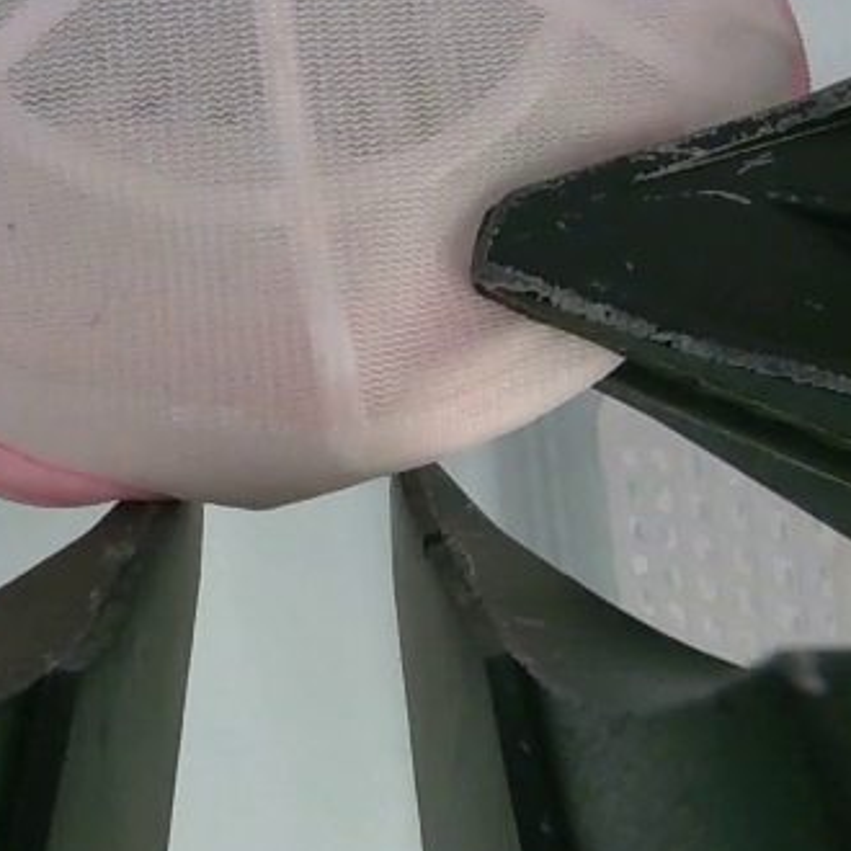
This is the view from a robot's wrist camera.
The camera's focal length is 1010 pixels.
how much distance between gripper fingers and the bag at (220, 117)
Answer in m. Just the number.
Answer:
0.064
